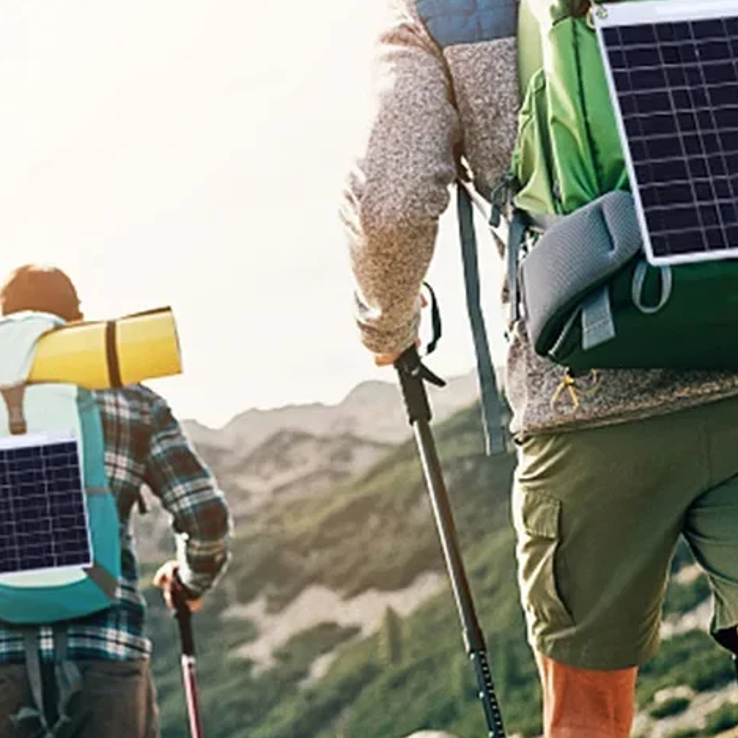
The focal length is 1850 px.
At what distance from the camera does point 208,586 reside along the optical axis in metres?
5.62

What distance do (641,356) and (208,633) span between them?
38.0 meters

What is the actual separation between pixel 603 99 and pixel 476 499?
123ft

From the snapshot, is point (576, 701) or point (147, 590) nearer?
point (576, 701)

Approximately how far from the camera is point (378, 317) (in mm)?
3267

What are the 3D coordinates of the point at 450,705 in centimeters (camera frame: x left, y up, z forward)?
(-147, -606, 3301)

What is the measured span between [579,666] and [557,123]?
3.01ft

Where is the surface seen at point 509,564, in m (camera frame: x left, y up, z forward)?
(-2.64, -3.68, 34.67)

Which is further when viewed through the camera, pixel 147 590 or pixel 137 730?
pixel 147 590

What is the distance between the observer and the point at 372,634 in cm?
3879

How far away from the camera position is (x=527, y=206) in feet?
9.34

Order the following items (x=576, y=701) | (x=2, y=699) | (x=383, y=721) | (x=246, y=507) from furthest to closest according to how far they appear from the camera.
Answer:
(x=246, y=507) → (x=383, y=721) → (x=2, y=699) → (x=576, y=701)

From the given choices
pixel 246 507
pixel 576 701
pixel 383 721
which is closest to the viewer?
pixel 576 701

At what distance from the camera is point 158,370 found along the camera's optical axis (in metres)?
5.05

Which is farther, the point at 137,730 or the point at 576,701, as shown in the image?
the point at 137,730

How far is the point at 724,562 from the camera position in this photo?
2.82 metres

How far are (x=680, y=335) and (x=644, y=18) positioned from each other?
1.59ft

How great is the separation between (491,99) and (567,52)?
31 cm

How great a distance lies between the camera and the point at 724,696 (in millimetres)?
25807

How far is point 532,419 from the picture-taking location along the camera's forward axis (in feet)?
10.0

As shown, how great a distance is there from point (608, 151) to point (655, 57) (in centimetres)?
16

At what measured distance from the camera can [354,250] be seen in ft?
10.3

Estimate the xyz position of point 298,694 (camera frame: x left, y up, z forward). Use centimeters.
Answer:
(142, -654, 3682)
